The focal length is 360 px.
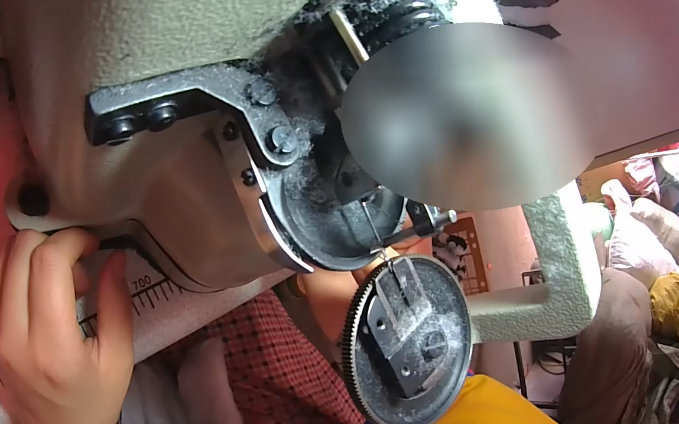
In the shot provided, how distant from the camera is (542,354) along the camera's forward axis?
5.917 feet

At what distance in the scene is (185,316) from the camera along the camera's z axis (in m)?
0.20

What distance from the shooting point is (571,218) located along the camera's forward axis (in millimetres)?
97

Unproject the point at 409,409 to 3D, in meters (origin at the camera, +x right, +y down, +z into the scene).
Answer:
(0.024, 0.064, 0.105)

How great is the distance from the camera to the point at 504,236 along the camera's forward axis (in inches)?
70.93

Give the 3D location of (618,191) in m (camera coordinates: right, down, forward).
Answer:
(1.790, -0.158, 1.814)

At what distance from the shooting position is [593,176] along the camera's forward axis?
6.709ft

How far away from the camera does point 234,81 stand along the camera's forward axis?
74mm

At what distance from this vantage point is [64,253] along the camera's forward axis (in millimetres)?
111

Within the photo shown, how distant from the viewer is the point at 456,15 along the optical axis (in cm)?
9.3

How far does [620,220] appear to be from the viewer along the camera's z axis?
1638mm

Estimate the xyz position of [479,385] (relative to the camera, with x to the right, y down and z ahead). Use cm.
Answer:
(12.5, 14.9, 27.5)
